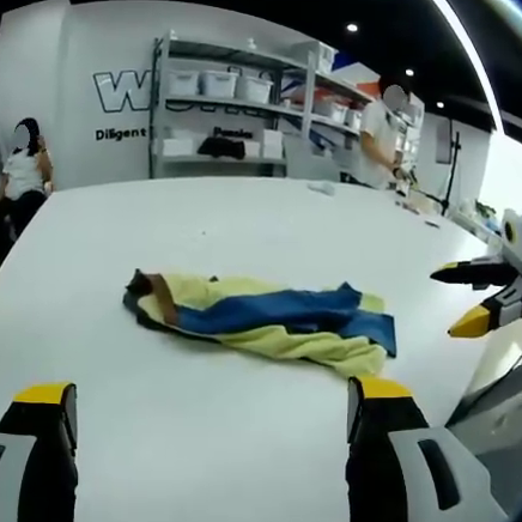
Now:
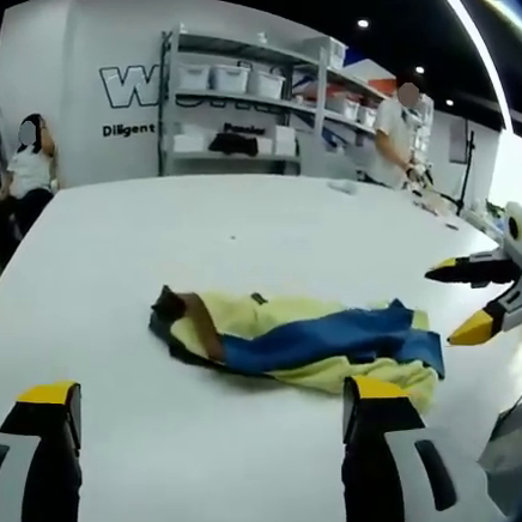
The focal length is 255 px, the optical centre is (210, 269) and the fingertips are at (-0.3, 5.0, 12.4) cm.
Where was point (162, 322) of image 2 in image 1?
[132, 298]
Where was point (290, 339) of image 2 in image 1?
[232, 309]
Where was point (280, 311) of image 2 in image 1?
[226, 288]
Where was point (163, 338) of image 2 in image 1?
[132, 310]
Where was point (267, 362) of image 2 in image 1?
[213, 327]
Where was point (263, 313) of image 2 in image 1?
[213, 289]
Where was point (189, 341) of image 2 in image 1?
[152, 311]
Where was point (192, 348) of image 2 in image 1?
[153, 316]
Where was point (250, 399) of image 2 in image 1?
[202, 360]
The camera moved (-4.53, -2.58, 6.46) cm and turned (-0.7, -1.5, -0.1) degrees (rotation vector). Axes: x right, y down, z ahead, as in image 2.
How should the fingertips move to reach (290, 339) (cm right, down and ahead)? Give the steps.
Same point in image 1: (232, 309)
Lens distortion: too large to triangulate
Depth ≈ 24.3 cm
Right of the camera ≈ 8.2 cm
Down from the camera ≈ 7.1 cm
Offset = (right, down, depth) - fingertips = (8.2, 7.1, 24.3) - (-0.3, 5.0, 12.4) = (8.5, 2.1, 11.9) cm
Between the fingers? no
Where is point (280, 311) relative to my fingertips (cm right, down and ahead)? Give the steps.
Same point in image 1: (226, 288)
Lens distortion: too large to triangulate
Depth ≈ 27.1 cm
Right of the camera ≈ 7.8 cm
Down from the camera ≈ 4.6 cm
Offset = (right, down, depth) - fingertips = (7.8, 4.6, 27.1) - (-0.3, 5.0, 12.4) = (8.1, -0.4, 14.7) cm
Between the fingers? no
